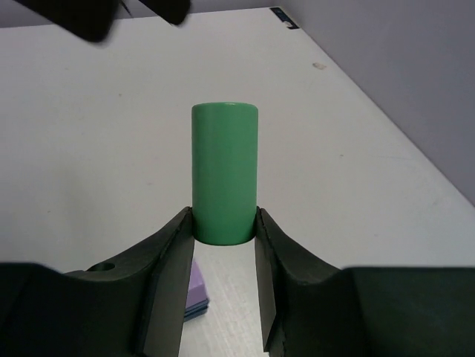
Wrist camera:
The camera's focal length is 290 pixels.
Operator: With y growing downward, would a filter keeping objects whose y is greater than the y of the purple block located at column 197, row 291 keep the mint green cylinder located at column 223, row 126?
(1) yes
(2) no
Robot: 2
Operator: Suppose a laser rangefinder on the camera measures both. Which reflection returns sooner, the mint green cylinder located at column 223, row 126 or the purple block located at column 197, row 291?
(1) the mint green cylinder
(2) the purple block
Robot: 1
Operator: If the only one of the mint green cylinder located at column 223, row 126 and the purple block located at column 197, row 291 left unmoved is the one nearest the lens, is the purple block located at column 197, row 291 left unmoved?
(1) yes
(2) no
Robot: 2
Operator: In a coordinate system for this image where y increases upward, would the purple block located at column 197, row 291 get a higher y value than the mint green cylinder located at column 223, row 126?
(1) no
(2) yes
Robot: 1
